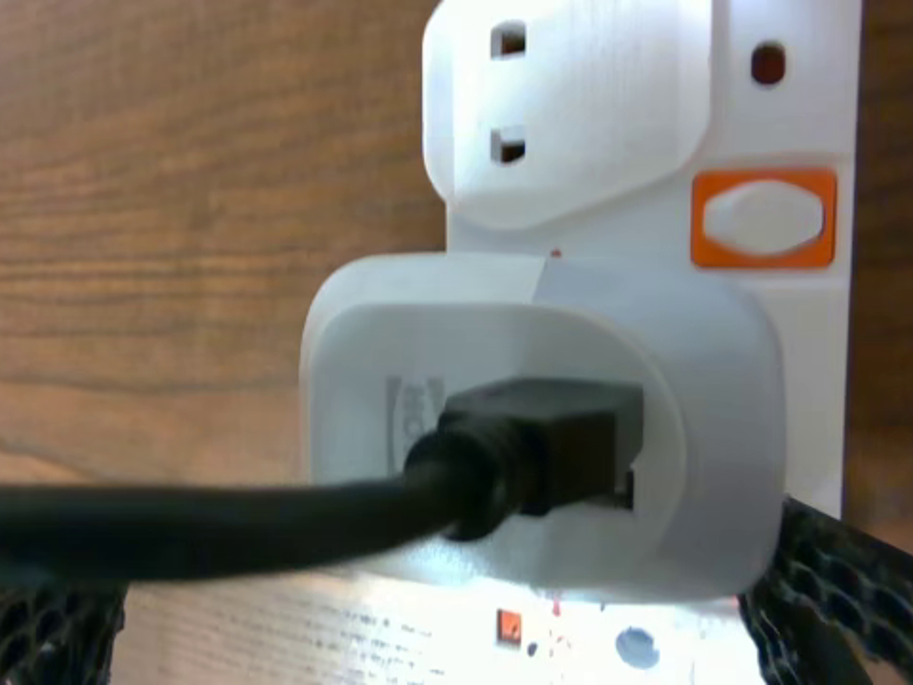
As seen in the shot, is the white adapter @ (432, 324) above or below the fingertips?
above
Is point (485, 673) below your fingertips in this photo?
yes
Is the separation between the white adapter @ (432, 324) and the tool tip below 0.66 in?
no
